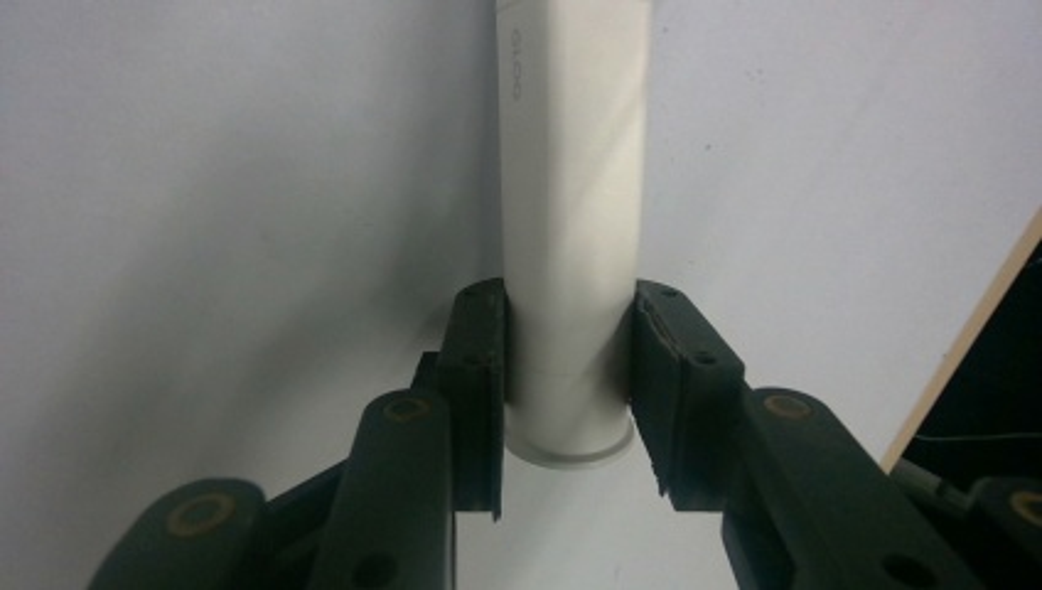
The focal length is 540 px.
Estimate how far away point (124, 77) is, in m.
0.073
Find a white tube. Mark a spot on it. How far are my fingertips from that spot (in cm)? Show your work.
Where the fingertips would meet: at (562, 325), depth ≈ 11.2 cm
White tube: at (573, 43), depth ≈ 7.4 cm
Ahead = object depth − fingertip depth = 7.4 − 11.2 = -3.8 cm
Right of the fingertips ≈ -0.1 cm
Down from the fingertips ≈ -4.1 cm
Straight-line distance = √(ahead² + right² + down²) = √((-3.8)² + (-0.1)² + (-4.1)²) = 5.6 cm
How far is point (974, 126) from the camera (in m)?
0.200
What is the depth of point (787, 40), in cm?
13.6
